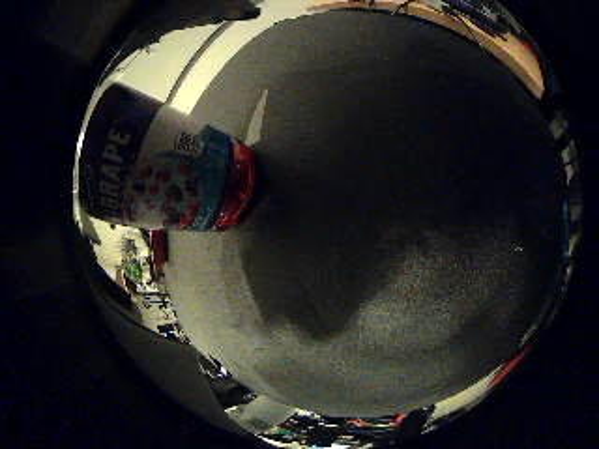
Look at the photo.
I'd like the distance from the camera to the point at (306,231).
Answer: It's 6.5 cm away.
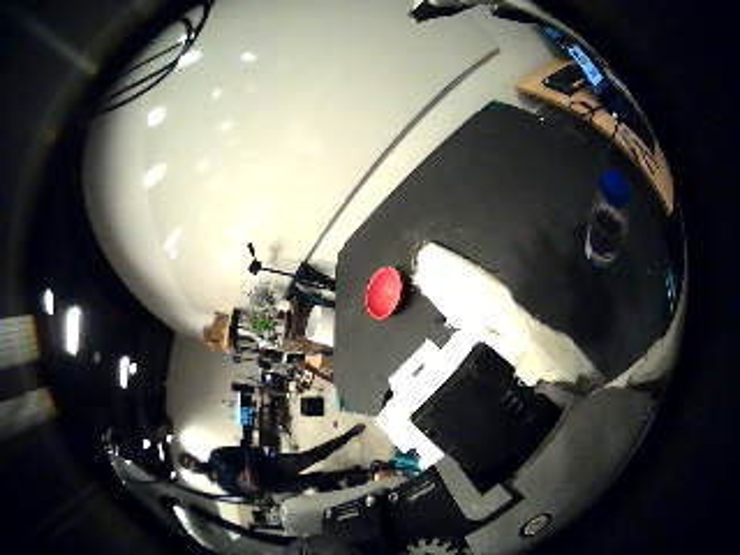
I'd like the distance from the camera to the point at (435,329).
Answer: It's 42.8 cm away.
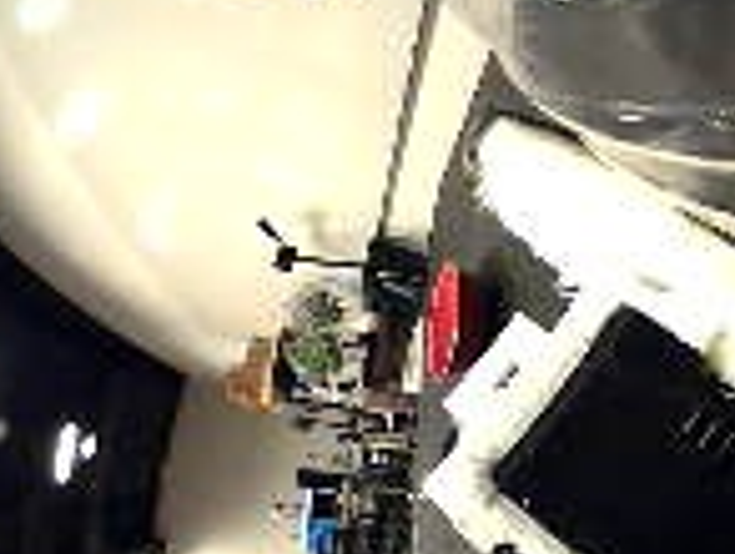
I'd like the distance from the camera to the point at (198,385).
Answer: It's 629.3 cm away.
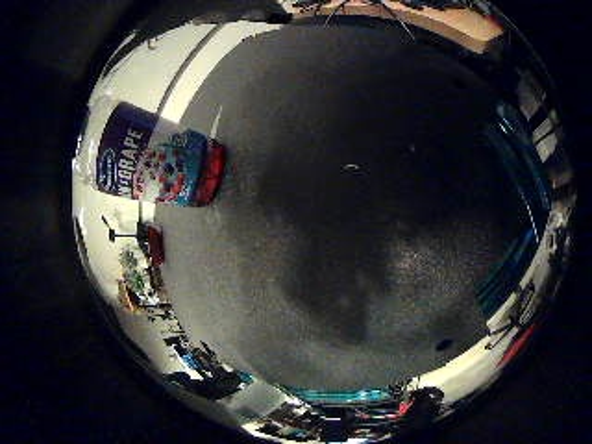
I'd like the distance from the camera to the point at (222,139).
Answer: It's 11.9 cm away.
